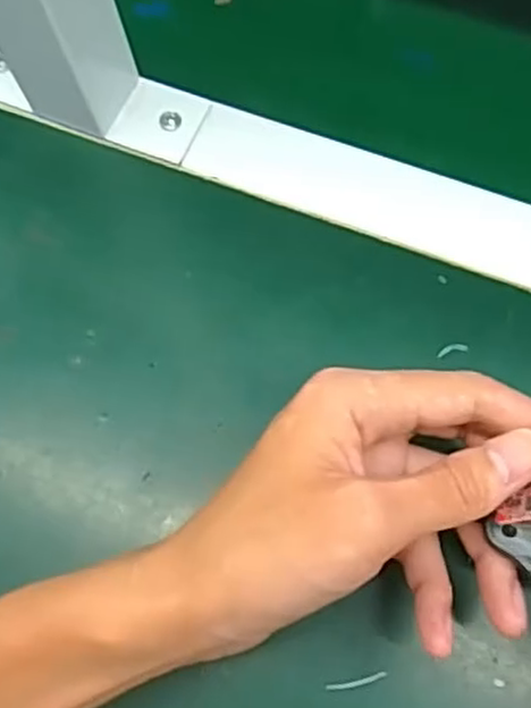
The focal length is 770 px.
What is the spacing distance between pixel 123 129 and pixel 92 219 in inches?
1.91

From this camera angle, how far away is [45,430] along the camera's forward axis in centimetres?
33.4

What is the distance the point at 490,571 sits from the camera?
0.853ft

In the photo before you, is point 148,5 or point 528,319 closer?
point 528,319

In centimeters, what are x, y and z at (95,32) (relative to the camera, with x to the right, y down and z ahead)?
(-7.3, -13.9, 33.3)

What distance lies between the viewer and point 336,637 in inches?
11.57

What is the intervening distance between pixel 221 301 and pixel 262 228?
40 millimetres

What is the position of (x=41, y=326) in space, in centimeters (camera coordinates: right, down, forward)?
(-10.1, -1.3, 34.9)

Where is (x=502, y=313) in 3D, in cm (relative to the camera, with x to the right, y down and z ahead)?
(10.3, -1.8, 33.3)

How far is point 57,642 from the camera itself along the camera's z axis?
9.31 inches

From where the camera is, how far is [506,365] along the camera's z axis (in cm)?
32.5

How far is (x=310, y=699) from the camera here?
28.9cm

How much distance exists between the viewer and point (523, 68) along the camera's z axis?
1.249ft

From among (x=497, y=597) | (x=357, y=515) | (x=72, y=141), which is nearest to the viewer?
(x=357, y=515)

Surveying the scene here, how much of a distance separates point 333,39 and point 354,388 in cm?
22.6

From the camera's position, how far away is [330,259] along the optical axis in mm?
348

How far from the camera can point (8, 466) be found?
0.332 m

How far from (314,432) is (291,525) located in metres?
0.032

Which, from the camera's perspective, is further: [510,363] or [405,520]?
[510,363]

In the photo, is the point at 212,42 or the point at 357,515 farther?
the point at 212,42

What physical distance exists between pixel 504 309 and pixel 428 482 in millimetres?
125

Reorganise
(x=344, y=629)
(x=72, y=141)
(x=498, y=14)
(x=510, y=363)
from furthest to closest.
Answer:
1. (x=498, y=14)
2. (x=72, y=141)
3. (x=510, y=363)
4. (x=344, y=629)

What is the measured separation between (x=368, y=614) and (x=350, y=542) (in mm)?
83
